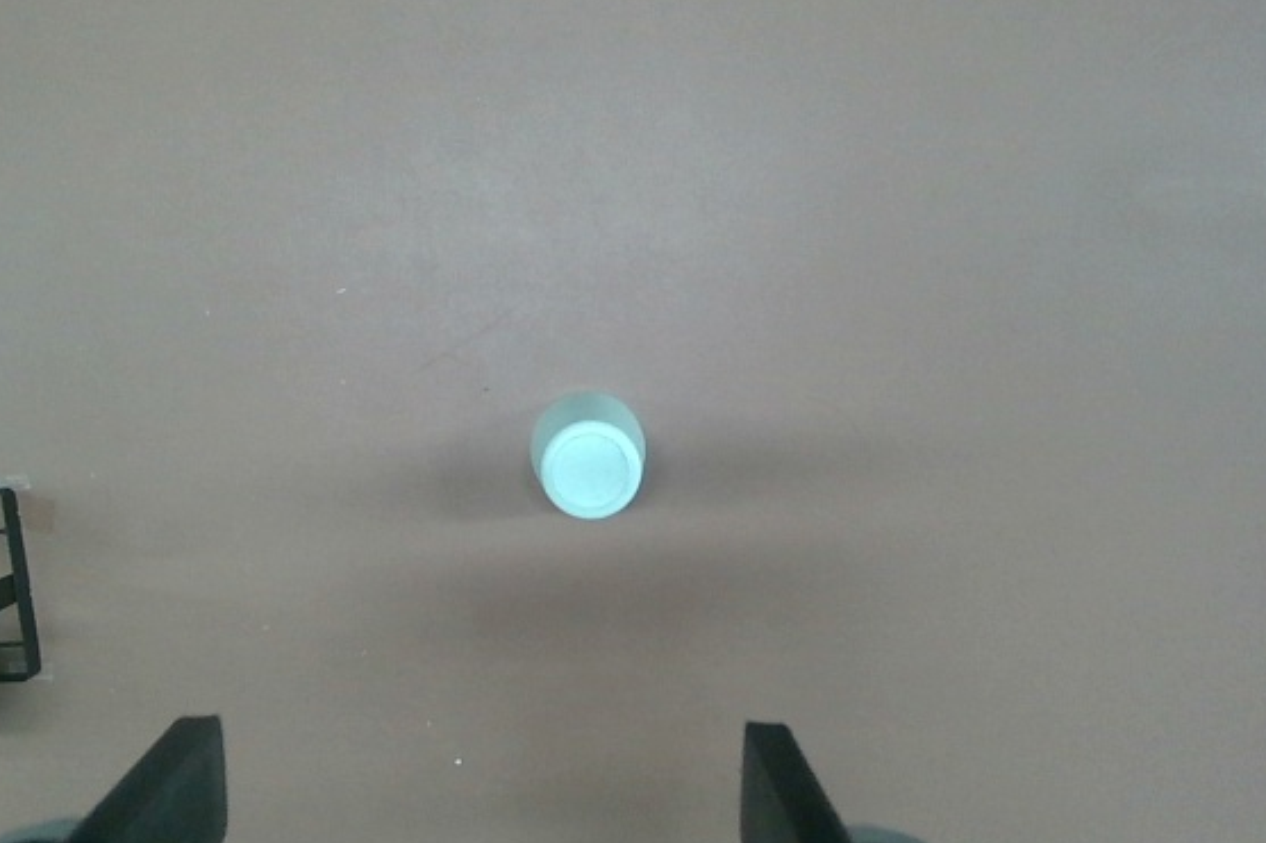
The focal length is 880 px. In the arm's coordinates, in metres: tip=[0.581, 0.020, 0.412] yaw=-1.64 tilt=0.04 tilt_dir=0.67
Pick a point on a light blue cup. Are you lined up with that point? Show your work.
Light blue cup: at (587, 444)
Spot straight below the gripper: (542, 478)
Offset right in the image: about 0.026 m
Offset up in the image: about 0.020 m
Image right, in the arm's axes = (cos(yaw), sin(yaw)) = (cos(-1.64), sin(-1.64)) = (-0.069, -0.998)
Image up, in the arm's axes = (-sin(yaw), cos(yaw)) = (0.998, -0.069)
Move = offset right * image right + offset up * image up = 0.026 * (-0.069, -0.998) + 0.020 * (0.998, -0.069) = (0.018, -0.027) m
Target = tip + move = (0.581, 0.020) + (0.018, -0.027) = (0.599, -0.007) m
Length of the move = sqrt(0.018^2 + (-0.027)^2) = 0.032 m
Lined up (within 0.02 m)? 0.032 >= 0.02, so no
